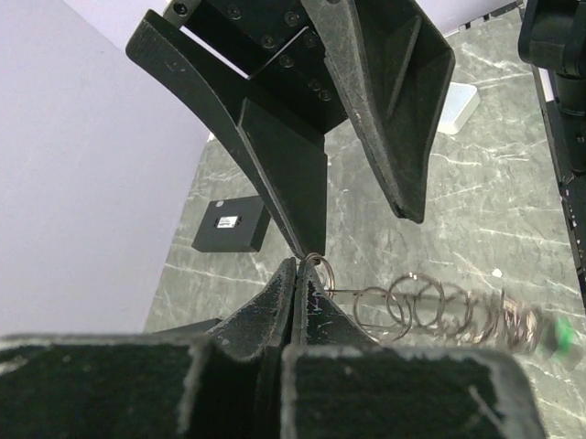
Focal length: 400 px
I want to know how far the surface at (203, 49) is from the camera.
6.5 inches

Which is the more faraway one, the surface at (144, 292) or the surface at (321, 150)?
the surface at (144, 292)

At what distance from the camera does the surface at (247, 325) appear?
3.4 inches

What's the range from the camera to the surface at (447, 81)?
6.2 inches

Does the gap between the lens and the surface at (383, 340) exceed 40 inches?
no

Find the depth of the surface at (523, 65).
20.5 inches

What's the as-the-crow-flies distance from the surface at (144, 292) to the surface at (203, 49)?
27.6 inches

